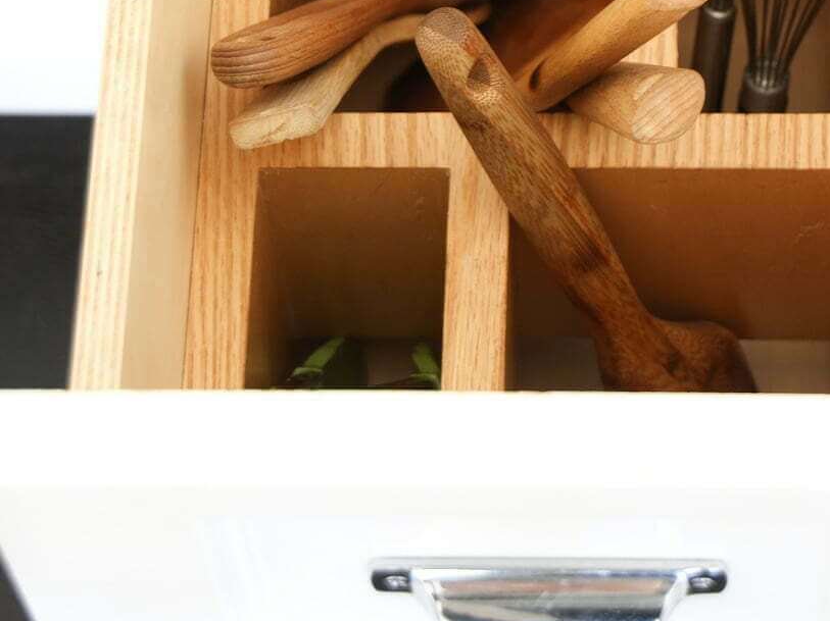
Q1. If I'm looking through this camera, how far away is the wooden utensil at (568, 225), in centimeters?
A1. around 90.1 centimeters

